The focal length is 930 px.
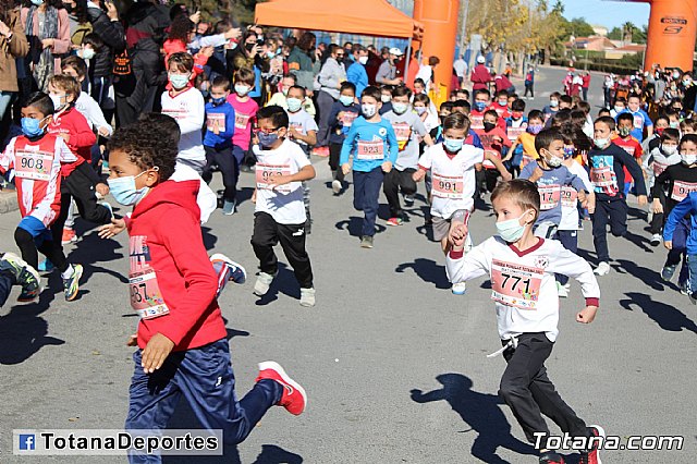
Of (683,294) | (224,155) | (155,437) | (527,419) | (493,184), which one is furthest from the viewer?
(493,184)

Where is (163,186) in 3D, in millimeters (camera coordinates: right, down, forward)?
(-878, -215, 4422)

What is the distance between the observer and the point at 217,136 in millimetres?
12648

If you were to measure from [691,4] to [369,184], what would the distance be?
2799 centimetres

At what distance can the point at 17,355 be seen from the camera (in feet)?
21.8

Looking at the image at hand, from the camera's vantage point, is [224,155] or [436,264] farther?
[224,155]

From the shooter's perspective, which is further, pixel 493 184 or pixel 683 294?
pixel 493 184

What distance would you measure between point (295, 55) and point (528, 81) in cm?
2942

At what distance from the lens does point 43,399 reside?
231 inches

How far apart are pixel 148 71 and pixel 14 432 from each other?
8777 millimetres

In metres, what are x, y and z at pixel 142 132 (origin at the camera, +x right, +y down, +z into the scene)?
(-0.99, -0.48, 4.48)

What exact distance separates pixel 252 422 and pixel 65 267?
419 cm

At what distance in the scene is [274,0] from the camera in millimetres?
20641

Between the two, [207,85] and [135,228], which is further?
[207,85]

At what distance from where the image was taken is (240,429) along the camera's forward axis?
14.9ft

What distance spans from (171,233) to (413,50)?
21.0m

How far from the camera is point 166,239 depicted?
430cm

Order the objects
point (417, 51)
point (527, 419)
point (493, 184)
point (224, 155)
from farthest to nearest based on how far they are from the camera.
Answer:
1. point (417, 51)
2. point (493, 184)
3. point (224, 155)
4. point (527, 419)

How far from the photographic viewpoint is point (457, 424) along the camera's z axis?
19.6 ft

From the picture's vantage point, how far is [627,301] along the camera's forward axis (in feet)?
32.4

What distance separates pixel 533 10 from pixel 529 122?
5490cm

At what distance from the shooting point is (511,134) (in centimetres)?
1584

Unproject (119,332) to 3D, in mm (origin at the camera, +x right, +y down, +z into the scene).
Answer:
(-1814, 797, 7355)
